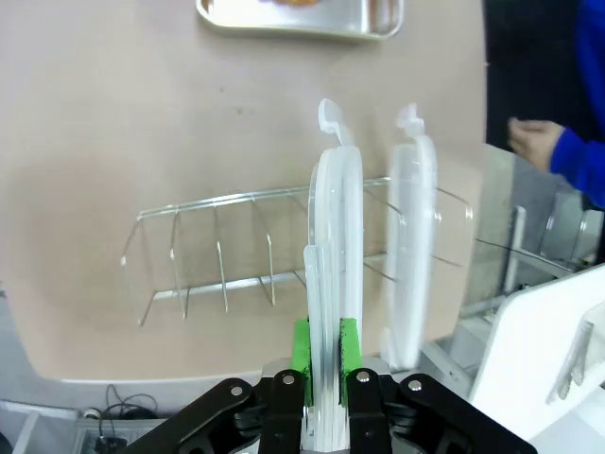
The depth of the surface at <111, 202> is 298mm.
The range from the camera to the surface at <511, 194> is 1521mm.
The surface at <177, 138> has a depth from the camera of 299mm.
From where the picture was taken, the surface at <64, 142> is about 268mm away.
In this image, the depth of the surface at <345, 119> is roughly 335mm.
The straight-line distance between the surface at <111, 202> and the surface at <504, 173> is 1687mm.
